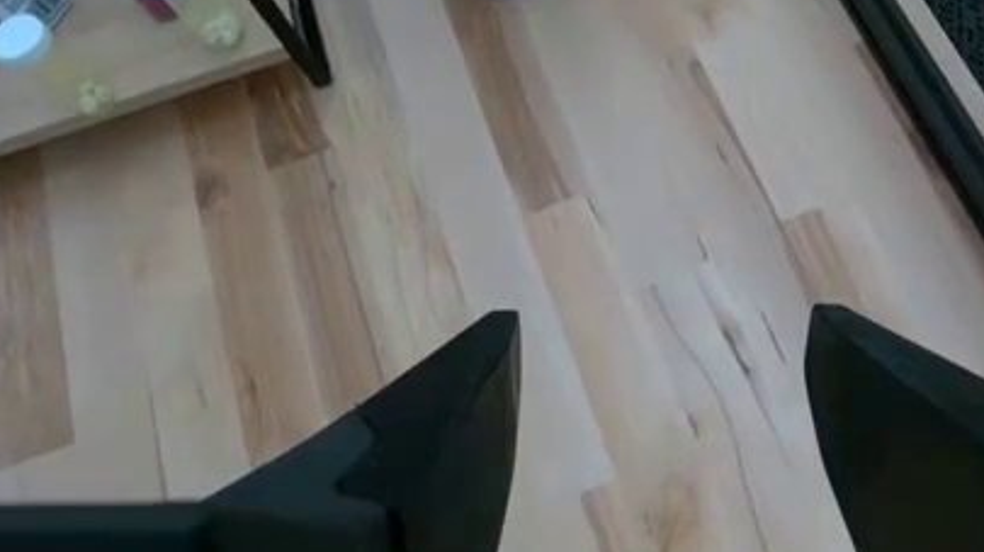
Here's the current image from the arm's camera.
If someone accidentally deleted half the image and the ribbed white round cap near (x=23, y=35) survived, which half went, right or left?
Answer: right
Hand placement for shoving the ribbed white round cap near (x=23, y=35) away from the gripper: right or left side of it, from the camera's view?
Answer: right
